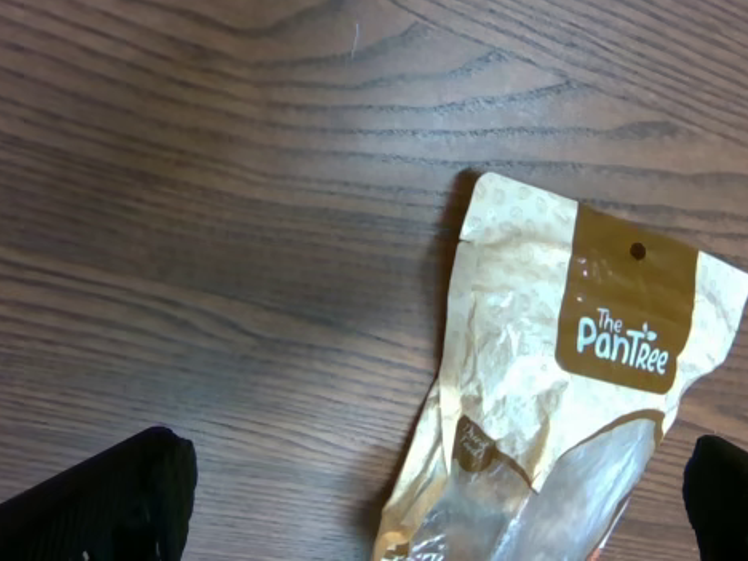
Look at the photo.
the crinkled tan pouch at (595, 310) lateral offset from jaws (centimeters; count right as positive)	+6.3
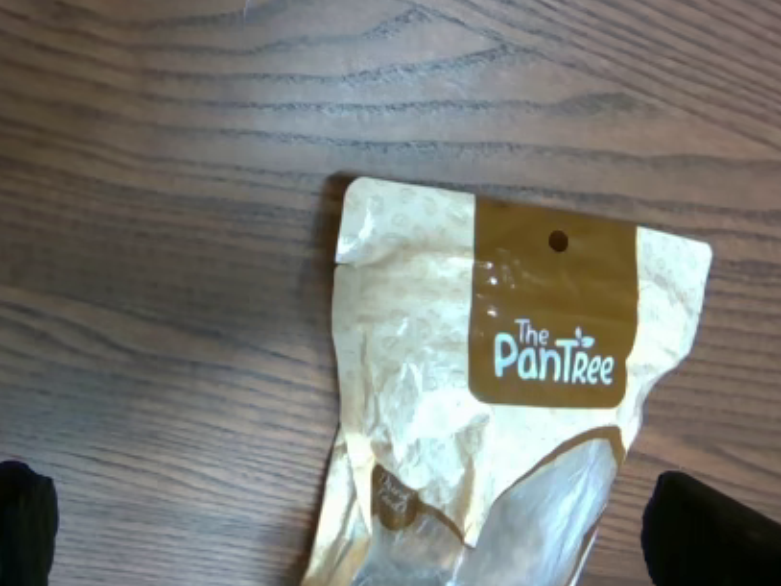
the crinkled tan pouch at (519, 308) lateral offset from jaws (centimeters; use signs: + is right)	+5.7
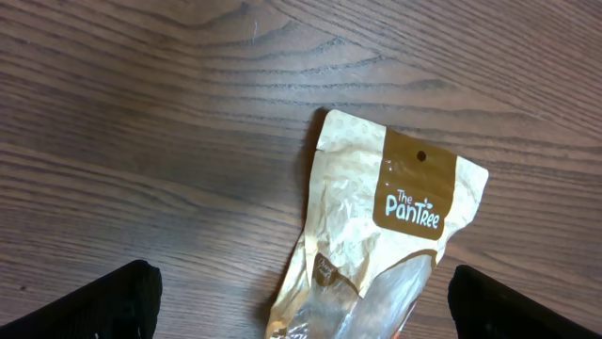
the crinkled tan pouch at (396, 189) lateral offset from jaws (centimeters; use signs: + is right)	+6.3
